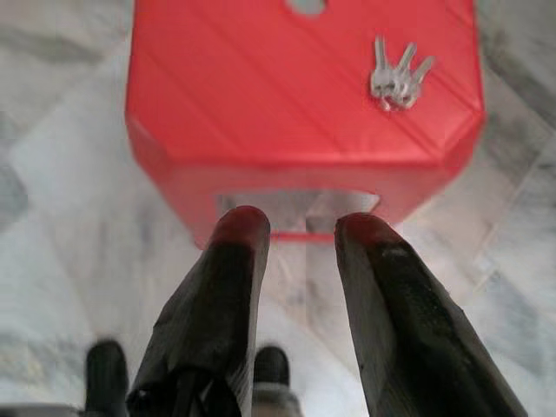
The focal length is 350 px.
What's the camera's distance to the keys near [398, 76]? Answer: 25.6 cm
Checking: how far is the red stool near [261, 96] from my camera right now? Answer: 25.6 cm
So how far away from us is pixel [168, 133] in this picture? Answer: 25.1 cm
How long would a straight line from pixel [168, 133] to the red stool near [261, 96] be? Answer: 7.2 cm
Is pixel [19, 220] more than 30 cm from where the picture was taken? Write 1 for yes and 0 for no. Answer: 1
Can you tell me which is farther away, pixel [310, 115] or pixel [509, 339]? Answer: Pixel [509, 339]
